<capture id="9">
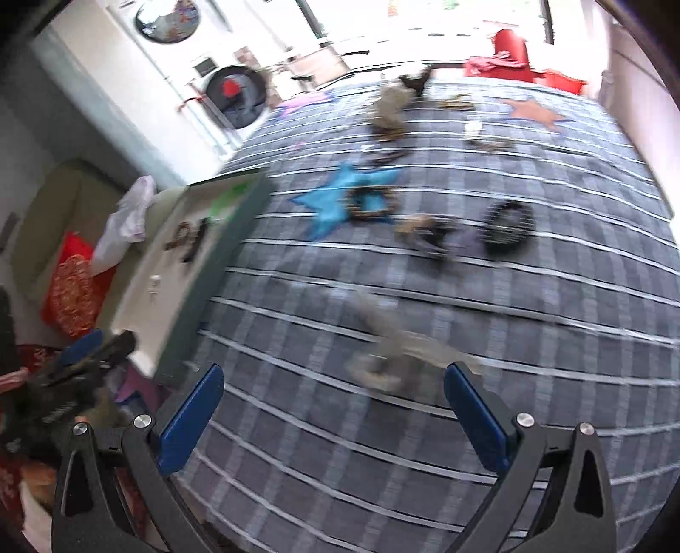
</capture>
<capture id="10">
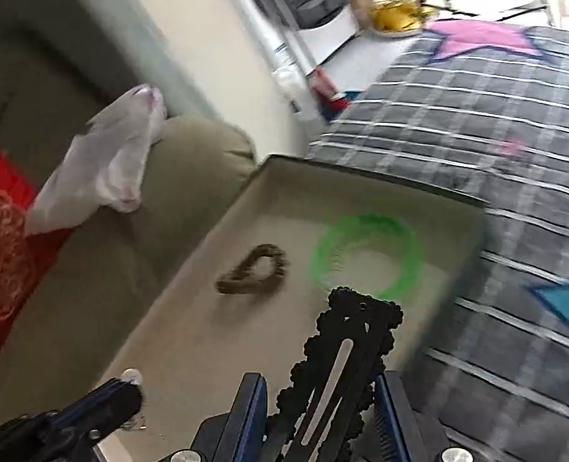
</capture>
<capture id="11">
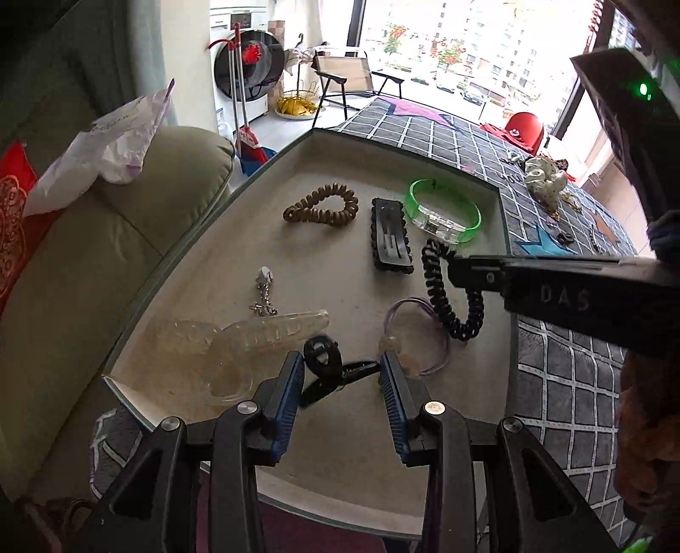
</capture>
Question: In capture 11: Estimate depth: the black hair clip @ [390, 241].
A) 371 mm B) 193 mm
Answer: B

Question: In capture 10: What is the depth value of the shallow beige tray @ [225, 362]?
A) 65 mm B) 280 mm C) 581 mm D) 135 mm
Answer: B

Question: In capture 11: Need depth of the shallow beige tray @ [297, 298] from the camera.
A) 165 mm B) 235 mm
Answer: A

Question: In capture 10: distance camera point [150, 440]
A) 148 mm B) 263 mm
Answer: B

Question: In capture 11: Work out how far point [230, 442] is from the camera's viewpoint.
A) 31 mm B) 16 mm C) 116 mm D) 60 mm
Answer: D

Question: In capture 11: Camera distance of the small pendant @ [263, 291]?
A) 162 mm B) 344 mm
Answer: A

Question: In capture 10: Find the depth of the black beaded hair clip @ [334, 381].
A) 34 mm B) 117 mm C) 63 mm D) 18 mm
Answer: B

